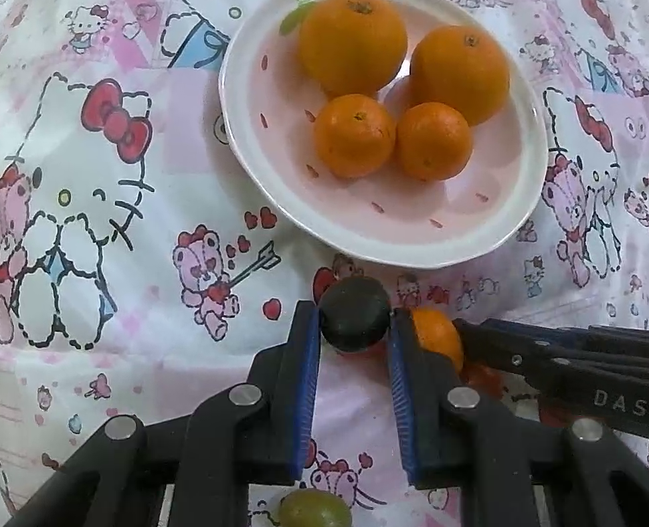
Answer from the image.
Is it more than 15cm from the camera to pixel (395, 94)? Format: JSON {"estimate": true}
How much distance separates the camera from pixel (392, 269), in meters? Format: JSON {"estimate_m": 0.212}
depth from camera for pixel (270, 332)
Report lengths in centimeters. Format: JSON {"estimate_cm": 19.2}
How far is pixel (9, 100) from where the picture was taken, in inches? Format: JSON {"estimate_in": 6.6}
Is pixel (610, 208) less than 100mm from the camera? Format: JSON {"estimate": false}
